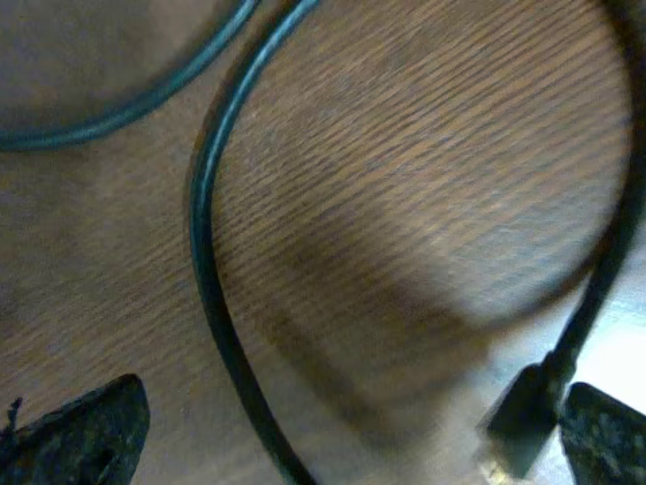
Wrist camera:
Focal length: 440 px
The range from the camera to pixel (x=419, y=252) is 11.7 centimeters.
Looking through the camera, pixel (x=498, y=272) is about 11.4 centimeters away.
Pixel (x=314, y=318) has a depth from the camera of 11.9 centimeters.
